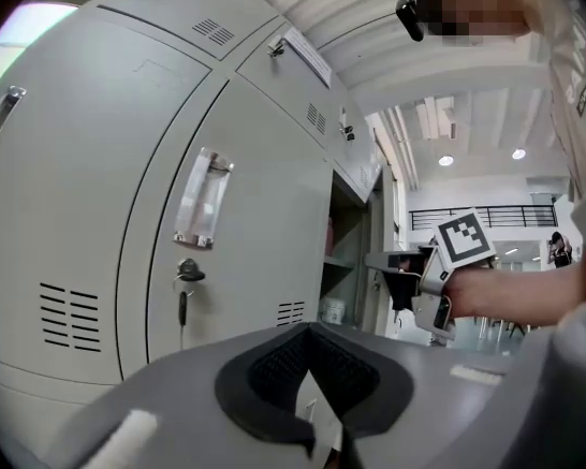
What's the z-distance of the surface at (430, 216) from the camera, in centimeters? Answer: Approx. 508.3 centimeters
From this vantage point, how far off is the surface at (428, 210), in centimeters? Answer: Approx. 518.0 centimeters
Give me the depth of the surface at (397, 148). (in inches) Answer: Approx. 176.3 inches
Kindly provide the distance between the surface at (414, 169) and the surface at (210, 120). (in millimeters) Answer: Approx. 7302 millimeters
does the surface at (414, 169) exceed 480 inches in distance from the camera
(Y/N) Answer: N
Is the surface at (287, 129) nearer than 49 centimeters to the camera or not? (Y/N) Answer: Y
